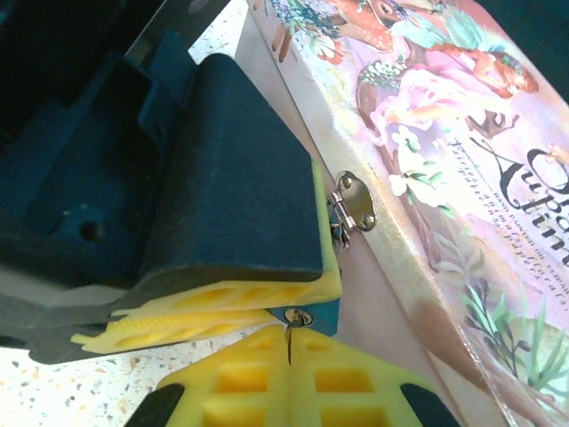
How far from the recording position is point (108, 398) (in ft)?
0.44

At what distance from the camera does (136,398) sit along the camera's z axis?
13.7 centimetres

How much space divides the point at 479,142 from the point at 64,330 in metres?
0.17

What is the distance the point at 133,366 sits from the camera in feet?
0.47

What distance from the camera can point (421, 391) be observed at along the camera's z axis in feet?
0.20

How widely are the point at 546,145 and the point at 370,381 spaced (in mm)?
171

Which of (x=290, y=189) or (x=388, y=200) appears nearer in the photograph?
(x=290, y=189)

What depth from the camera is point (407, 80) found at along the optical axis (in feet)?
0.51

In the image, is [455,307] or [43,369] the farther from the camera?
[43,369]

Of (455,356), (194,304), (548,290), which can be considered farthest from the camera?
(548,290)

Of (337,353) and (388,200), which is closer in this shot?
(337,353)

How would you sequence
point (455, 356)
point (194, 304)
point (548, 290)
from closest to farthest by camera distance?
point (194, 304) < point (455, 356) < point (548, 290)

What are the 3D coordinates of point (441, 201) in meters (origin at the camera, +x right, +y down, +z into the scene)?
(0.057, -0.006, 0.127)

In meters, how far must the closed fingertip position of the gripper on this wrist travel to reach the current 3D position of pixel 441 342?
0.05

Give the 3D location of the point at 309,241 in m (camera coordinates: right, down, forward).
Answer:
(0.005, 0.005, 0.071)

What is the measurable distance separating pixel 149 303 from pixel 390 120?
11.7 centimetres

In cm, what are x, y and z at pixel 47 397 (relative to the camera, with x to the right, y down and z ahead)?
(-8.9, 6.7, 12.8)

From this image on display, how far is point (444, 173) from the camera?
135 millimetres

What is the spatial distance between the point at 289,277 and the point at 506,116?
0.17 metres

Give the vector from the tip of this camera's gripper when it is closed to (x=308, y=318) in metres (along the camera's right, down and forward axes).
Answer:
(0.005, -0.006, 0.005)

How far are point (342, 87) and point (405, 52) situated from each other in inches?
2.17

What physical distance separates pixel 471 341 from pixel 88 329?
0.328 ft

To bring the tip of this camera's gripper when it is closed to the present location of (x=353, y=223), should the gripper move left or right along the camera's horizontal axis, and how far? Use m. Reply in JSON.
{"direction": "right", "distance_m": 0.022}

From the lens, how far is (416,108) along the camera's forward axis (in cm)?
14.8

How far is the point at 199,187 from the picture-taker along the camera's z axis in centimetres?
5.3

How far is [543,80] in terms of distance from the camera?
0.21 meters

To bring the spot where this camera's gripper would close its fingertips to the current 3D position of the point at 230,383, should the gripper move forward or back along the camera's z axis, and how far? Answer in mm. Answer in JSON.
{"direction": "back", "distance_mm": 20}
